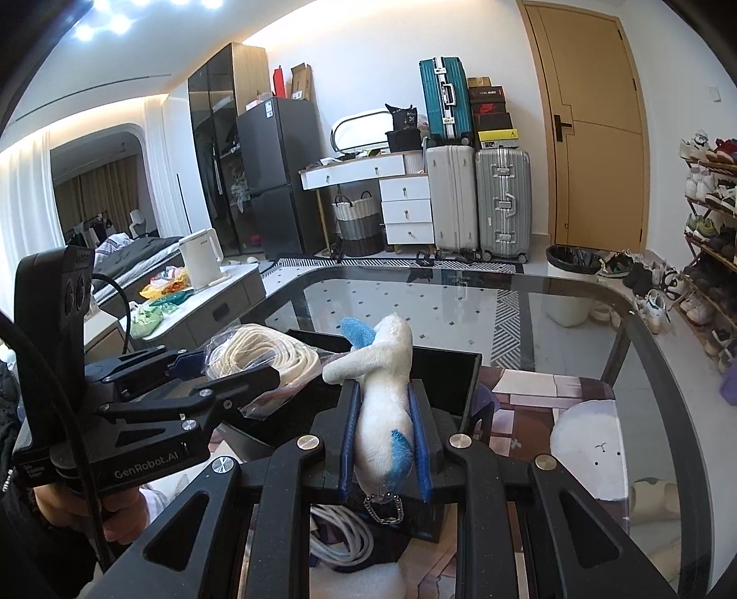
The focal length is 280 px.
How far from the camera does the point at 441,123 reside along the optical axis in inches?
55.99

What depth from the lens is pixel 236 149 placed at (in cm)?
205.1

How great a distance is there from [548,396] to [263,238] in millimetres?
2619

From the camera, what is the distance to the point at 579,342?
323 millimetres

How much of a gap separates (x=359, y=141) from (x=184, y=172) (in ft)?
7.036

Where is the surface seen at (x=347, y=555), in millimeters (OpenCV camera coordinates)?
(-23, 153, 135)

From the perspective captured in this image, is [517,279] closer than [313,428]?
No

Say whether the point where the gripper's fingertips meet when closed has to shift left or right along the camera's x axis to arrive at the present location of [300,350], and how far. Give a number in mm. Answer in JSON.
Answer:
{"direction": "left", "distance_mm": 57}

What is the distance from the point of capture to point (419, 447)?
83 mm

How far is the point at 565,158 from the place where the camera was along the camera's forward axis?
1512mm

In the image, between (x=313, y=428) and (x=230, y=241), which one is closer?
(x=313, y=428)

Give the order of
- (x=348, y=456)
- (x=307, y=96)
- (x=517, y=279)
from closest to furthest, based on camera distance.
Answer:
(x=348, y=456) → (x=517, y=279) → (x=307, y=96)

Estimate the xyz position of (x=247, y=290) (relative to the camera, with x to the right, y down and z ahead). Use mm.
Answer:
(-545, -117, 1043)

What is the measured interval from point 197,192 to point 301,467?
3.464m

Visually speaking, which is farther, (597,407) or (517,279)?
(517,279)

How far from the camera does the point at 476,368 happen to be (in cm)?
18.4

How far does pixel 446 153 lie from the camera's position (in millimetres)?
1484

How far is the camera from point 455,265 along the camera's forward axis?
1718mm

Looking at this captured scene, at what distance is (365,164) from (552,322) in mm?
1754

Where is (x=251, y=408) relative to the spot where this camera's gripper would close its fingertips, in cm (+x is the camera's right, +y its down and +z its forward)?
(-8.1, 1.8, 2.5)

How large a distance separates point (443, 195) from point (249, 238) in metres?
1.973

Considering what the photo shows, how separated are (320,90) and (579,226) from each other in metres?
2.468

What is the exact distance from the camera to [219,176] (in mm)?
2269

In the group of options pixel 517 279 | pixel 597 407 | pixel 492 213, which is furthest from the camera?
pixel 492 213

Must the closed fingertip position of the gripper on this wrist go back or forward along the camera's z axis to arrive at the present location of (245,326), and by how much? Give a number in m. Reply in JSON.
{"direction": "forward", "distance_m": 0.059}

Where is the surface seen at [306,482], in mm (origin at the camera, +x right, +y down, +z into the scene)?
(-21, 44, 66)

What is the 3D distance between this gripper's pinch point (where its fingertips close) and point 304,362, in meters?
0.074
